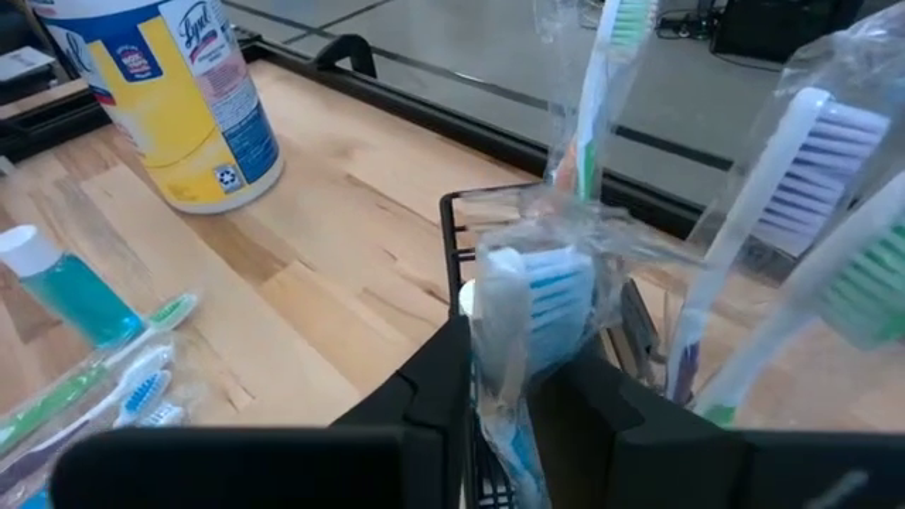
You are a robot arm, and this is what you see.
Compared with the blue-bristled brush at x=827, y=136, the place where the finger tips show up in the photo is lower.
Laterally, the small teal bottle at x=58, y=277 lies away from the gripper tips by 239 millimetres to the left.
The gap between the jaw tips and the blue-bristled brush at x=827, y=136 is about 75 millimetres.
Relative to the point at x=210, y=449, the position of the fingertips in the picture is higher.
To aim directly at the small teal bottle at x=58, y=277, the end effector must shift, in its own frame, down.
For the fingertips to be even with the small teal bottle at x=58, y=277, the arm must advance 146 millimetres.
